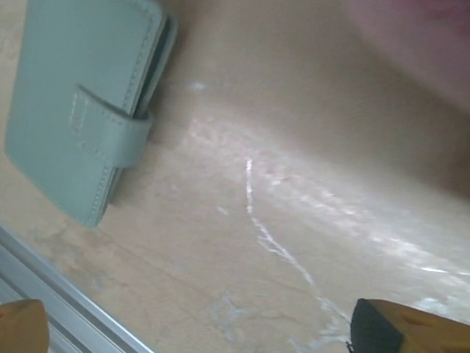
> Holding the wallet at column 84, row 131 still, which way must the gripper be shifted, right or left as the camera sees it, to end up at the wallet at column 84, row 131?
Left
> If the robot's rightward approach in the camera view was meant to end in line with the wallet at column 84, row 131, which error did it make, overshot or stopped short?
Overshot
> If the backpack at column 423, row 5 gets towed away from the middle of the image, which side goes first, right or left?
Right
> If the image is split into two equal columns numbered 0 and 1 from the left, which holds the backpack at column 423, row 5, column 0 or column 1?
Column 1
